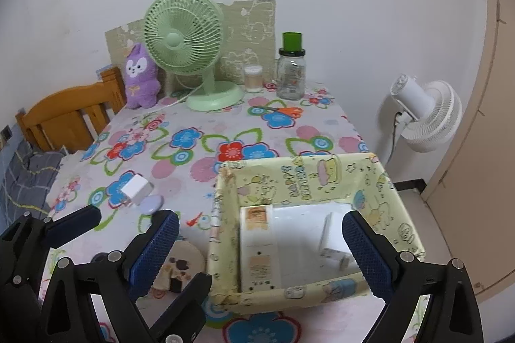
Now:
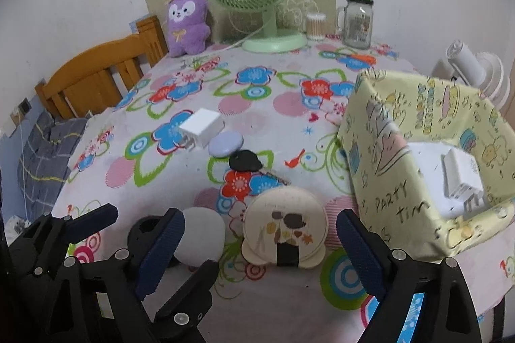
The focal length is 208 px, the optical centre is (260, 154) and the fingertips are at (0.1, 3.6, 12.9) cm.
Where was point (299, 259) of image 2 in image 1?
[181, 289]
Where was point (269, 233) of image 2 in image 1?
[166, 271]
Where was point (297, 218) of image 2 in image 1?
[184, 263]
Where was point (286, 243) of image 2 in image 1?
[175, 278]
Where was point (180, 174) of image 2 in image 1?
[121, 225]
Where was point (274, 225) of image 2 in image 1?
[170, 266]
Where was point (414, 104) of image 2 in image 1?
[281, 181]
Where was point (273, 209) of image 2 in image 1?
[170, 256]
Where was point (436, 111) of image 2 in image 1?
[312, 182]
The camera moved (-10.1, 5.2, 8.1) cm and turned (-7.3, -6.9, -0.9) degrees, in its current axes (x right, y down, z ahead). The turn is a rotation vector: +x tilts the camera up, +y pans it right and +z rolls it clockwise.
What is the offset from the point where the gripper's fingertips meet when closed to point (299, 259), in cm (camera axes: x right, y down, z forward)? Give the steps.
Same point in image 1: (181, 289)
Lens distortion: too large to triangulate
Depth ~ 14.7 cm
Right of the camera ~ 3.1 cm
Down from the camera ~ 8.2 cm
Offset = (right, down, depth) - fingertips = (3.1, 8.2, 14.7) - (0.1, 3.6, 12.9) = (3.0, 4.6, 1.8) cm
Is that point where the fingertips would close? no
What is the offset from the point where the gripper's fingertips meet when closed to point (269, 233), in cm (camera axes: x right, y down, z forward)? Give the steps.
Same point in image 1: (166, 271)
Lens distortion: too large to triangulate
Depth ~ 16.3 cm
Right of the camera ~ 0.7 cm
Down from the camera ~ 6.5 cm
Offset = (right, down, depth) - fingertips = (0.7, 6.5, 16.3) - (0.1, 3.6, 12.9) = (0.6, 2.9, 3.4) cm
Is that point where the fingertips would close? no
